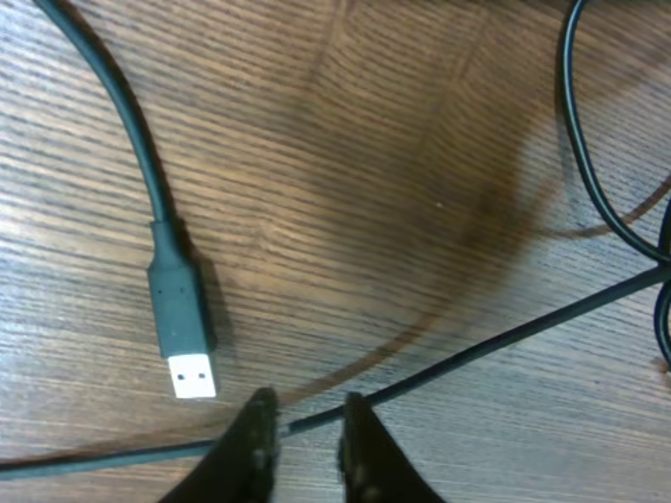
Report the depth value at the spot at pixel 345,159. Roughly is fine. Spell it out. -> Five inches.
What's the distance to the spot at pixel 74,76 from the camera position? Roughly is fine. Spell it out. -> Four inches.
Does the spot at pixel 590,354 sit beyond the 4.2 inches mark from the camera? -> Yes.
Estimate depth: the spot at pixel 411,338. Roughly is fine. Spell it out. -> Six inches.
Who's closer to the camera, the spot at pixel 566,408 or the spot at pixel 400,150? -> The spot at pixel 400,150.
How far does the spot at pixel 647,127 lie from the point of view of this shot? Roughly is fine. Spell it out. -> Six inches.
